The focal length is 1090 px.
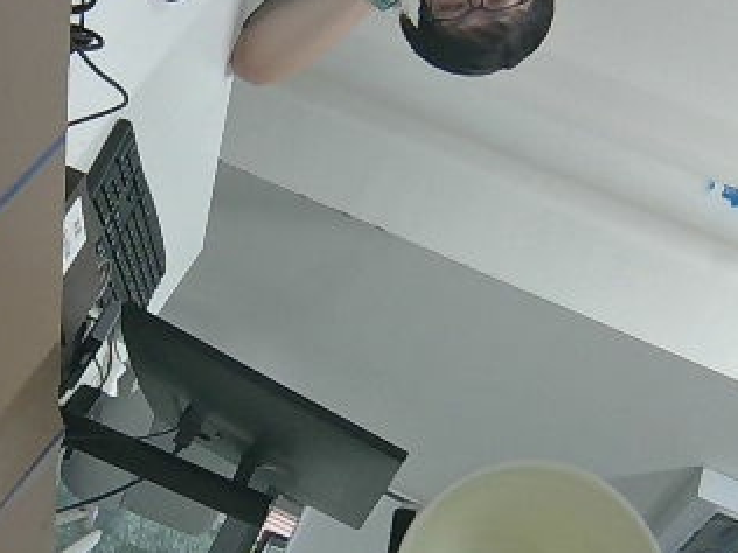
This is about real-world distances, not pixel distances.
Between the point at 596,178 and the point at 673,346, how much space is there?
0.451 meters

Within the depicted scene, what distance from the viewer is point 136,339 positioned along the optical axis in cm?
110.7

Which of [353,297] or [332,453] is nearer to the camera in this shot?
[332,453]

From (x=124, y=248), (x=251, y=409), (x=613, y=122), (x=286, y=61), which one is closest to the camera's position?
(x=251, y=409)

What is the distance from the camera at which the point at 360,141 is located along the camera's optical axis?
265.2 cm

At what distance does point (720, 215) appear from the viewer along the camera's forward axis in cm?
259.7

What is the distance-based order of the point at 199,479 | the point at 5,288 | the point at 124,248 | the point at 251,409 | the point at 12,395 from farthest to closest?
the point at 124,248 → the point at 199,479 → the point at 251,409 → the point at 12,395 → the point at 5,288

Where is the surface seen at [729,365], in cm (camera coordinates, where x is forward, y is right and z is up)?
(244.9, 77.4, -19.6)

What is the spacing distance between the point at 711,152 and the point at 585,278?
613 millimetres

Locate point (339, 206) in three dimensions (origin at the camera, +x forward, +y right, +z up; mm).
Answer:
(2501, -68, 158)

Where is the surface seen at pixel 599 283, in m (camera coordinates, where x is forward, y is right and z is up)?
(2.515, 0.509, -0.019)

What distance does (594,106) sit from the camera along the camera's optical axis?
2.900 m

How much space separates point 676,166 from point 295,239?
89.6cm

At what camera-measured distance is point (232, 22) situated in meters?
1.510

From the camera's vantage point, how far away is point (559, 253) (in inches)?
100.30

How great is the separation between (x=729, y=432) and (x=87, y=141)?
1.841 metres

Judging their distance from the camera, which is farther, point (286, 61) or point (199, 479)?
point (286, 61)

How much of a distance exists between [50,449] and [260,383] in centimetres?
25.5

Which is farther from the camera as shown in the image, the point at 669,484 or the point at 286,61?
the point at 669,484

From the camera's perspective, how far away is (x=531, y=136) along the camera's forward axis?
265.1 centimetres

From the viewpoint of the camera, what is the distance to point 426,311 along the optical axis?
2592 millimetres

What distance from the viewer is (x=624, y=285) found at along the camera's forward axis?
2525mm

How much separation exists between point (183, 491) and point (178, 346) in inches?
10.87
